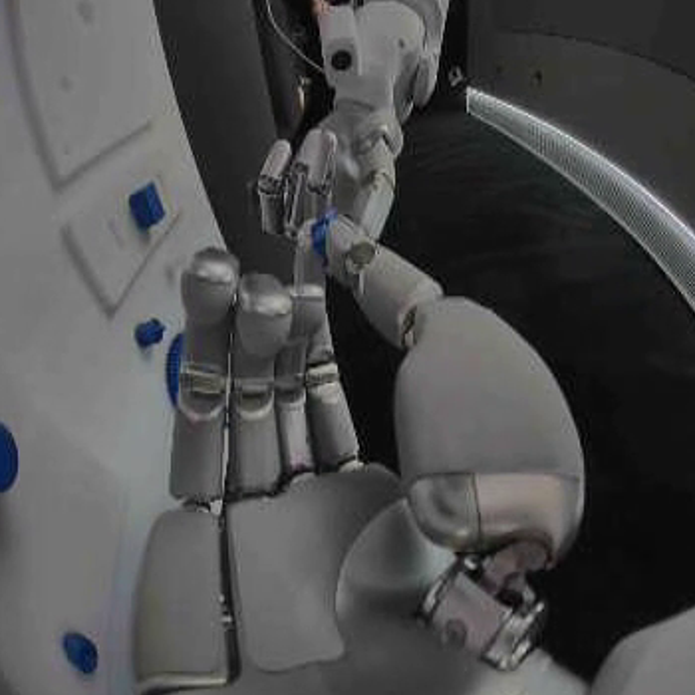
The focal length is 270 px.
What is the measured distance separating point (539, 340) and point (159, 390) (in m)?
0.877

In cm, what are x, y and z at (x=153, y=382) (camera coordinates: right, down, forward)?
(-13.2, 2.2, 15.8)

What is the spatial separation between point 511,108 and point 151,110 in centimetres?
220.6

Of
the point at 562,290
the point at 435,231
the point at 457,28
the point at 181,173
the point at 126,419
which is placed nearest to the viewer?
the point at 126,419

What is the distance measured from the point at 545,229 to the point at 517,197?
244mm

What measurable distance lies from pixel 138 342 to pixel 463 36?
8.609 feet

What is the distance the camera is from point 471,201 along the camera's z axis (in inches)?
44.26

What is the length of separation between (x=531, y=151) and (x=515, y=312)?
1.361 m

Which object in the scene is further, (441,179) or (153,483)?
(441,179)

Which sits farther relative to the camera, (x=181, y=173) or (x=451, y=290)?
(x=451, y=290)

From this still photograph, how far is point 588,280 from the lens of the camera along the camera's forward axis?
75.6 cm

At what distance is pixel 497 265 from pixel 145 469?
1.053 metres

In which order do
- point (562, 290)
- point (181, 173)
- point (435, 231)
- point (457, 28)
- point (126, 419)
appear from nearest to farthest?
point (126, 419) < point (181, 173) < point (562, 290) < point (435, 231) < point (457, 28)

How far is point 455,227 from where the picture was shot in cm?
103.0

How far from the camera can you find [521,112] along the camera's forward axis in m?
1.322

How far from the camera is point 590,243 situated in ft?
2.808

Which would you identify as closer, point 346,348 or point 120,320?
point 120,320

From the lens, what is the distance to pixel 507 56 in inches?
47.24

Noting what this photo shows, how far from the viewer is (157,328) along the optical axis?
148 millimetres

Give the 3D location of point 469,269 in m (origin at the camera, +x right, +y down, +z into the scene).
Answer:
(0.442, -0.222, 0.896)

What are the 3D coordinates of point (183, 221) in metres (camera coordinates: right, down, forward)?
(-0.143, -0.083, 0.198)

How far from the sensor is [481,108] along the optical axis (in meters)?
1.719

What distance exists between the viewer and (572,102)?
0.900m
